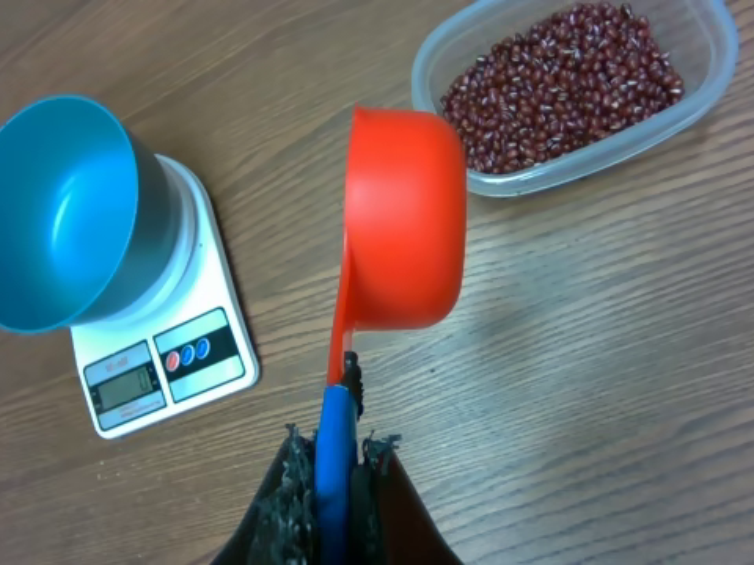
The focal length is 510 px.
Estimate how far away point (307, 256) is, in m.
0.391
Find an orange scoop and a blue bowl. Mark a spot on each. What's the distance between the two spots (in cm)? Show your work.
Orange scoop: pixel (406, 178), depth ≈ 11.5 cm
Blue bowl: pixel (66, 222), depth ≈ 42.0 cm
Offset across the image ≈ 25.0 cm
Depth offset = 42.0 - 11.5 = 30.5 cm
Distance = √(offset across the image² + depth offset²) = √(25.0² + 30.5²) = 39.4 cm
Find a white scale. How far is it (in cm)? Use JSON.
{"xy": [164, 355], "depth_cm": 39.6}
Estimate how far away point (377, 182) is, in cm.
11.4
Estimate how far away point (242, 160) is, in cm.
42.6
